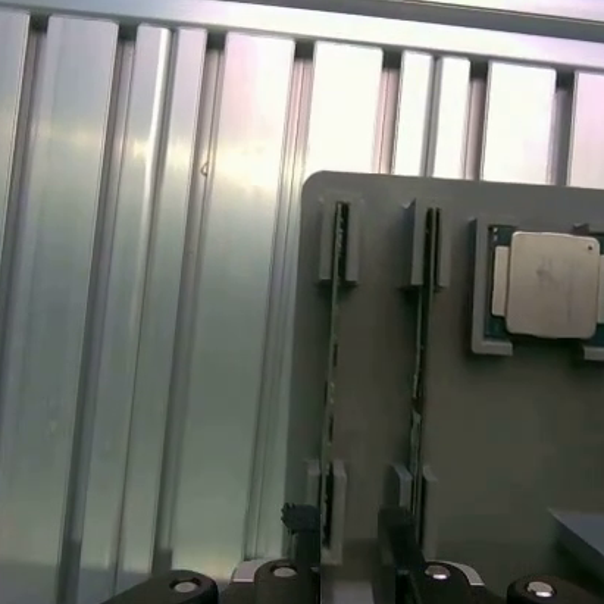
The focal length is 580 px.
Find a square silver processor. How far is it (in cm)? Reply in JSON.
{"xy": [551, 277], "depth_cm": 23.6}
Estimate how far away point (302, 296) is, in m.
0.248
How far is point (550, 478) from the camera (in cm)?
24.7
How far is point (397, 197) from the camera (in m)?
0.251
